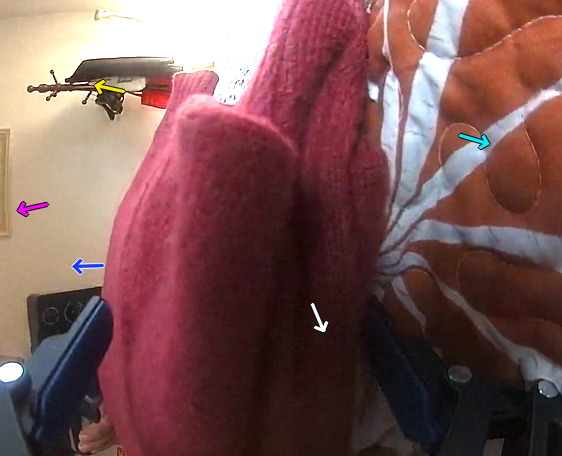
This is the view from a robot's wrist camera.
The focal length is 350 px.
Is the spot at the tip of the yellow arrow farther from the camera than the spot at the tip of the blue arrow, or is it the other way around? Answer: the spot at the tip of the blue arrow
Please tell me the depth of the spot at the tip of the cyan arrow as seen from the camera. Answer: 0.08m
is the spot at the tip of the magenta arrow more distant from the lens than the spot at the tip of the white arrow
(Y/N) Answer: Y
